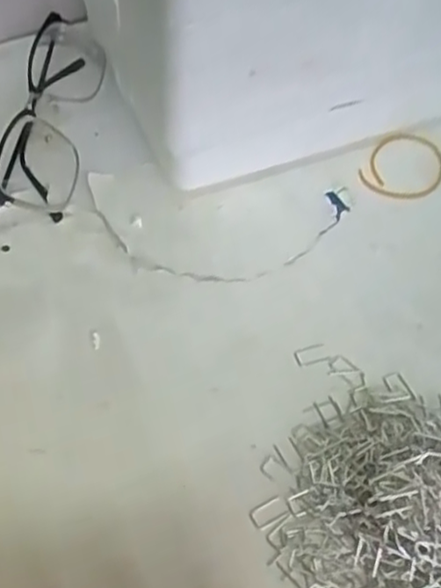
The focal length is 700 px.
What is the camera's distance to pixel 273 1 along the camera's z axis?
29.5 cm

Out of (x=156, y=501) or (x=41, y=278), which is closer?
(x=156, y=501)

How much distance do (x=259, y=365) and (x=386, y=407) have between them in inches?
2.32

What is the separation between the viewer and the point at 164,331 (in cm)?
33.3

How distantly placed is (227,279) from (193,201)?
0.056 metres

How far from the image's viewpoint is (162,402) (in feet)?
1.020

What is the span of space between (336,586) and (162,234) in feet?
0.629

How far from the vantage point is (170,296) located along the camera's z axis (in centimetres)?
34.6

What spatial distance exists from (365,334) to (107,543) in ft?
0.501

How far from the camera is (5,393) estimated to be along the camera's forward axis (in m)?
0.309

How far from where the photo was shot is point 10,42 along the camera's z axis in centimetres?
44.3

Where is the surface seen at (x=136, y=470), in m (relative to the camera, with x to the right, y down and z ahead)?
(-0.036, 0.075, 0.293)

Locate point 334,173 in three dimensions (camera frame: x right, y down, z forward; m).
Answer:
(0.061, -0.065, 0.397)

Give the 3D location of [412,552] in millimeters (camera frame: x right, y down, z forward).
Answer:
(73, 98, 265)

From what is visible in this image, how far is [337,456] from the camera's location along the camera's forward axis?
295mm

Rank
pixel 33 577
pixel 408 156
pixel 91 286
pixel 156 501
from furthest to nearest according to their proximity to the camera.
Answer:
pixel 408 156 → pixel 91 286 → pixel 156 501 → pixel 33 577

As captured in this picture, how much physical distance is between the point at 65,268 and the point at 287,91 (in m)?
0.136

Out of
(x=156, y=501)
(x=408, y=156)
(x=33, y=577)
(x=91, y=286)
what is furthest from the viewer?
(x=408, y=156)

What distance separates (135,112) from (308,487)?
23.0 cm

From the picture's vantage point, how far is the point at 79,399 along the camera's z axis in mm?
309

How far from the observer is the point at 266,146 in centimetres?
37.5

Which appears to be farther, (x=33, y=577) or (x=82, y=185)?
(x=82, y=185)

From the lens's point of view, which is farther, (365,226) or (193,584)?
(365,226)
